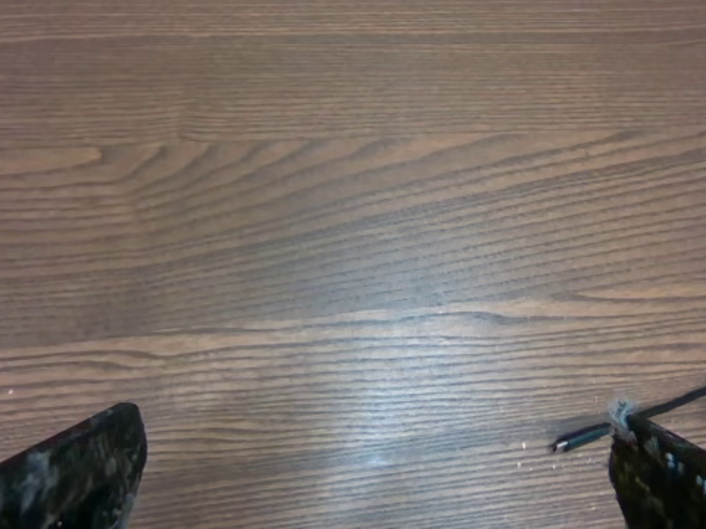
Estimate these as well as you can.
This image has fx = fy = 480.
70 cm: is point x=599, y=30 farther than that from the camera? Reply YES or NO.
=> NO
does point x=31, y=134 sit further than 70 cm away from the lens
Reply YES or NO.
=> NO
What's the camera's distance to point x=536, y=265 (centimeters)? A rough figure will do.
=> 30
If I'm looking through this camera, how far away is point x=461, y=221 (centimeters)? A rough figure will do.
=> 31
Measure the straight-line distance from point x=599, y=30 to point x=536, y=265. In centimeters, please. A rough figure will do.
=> 22
